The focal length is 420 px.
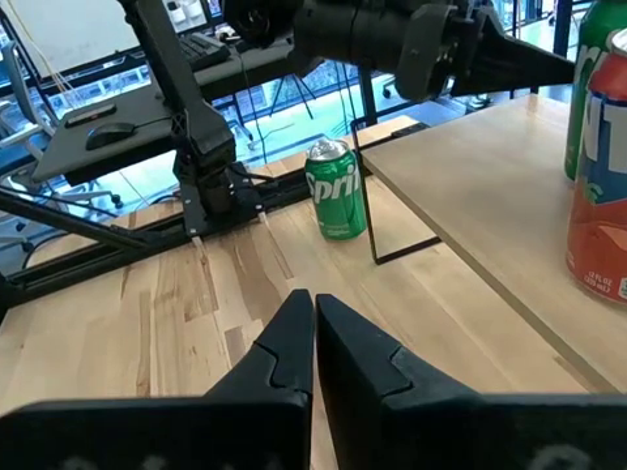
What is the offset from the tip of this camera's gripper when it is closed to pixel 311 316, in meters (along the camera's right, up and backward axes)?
(-0.003, 0.002, 0.022)

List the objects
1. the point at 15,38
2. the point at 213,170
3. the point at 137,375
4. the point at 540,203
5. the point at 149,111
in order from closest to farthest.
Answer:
the point at 540,203
the point at 137,375
the point at 213,170
the point at 149,111
the point at 15,38

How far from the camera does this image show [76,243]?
0.71 m

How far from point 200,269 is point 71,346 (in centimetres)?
18.9

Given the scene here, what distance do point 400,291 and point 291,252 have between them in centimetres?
16.5

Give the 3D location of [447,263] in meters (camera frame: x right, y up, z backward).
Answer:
(0.152, -0.032, -0.496)

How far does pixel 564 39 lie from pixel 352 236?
10.523ft

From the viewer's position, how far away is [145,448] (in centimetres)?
3.4

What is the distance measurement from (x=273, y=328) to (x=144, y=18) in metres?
0.54

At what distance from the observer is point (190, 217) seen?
2.178ft

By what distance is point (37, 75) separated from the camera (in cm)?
265.7

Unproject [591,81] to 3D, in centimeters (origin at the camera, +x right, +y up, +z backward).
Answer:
(11.9, 6.6, -19.1)

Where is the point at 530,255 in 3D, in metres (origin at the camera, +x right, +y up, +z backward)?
(0.131, -0.012, -0.266)

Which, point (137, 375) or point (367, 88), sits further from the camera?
point (367, 88)

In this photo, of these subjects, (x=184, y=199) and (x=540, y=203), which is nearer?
(x=540, y=203)

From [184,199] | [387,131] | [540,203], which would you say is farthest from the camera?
[387,131]

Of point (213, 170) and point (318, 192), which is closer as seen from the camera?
point (318, 192)

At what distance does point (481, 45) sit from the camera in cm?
30.1

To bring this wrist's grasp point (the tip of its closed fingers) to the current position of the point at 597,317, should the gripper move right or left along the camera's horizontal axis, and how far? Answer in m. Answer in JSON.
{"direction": "right", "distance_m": 0.139}

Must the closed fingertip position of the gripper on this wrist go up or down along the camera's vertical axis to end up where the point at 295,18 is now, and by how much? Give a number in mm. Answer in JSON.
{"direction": "up", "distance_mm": 196}

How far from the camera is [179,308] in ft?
1.73

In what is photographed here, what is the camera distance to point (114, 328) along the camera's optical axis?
1.708 feet

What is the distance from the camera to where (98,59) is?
2.75 metres

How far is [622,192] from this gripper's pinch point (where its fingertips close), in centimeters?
15.6

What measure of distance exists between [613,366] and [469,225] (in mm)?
126

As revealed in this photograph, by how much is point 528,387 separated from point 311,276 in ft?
0.84

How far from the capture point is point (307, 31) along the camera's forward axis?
34.5cm
